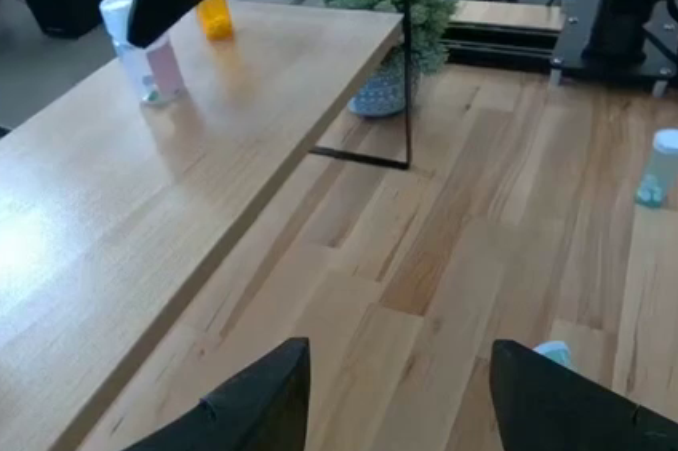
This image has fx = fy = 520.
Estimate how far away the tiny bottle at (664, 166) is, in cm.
42.2
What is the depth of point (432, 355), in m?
0.364
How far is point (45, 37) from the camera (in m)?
2.859
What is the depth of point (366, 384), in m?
0.354
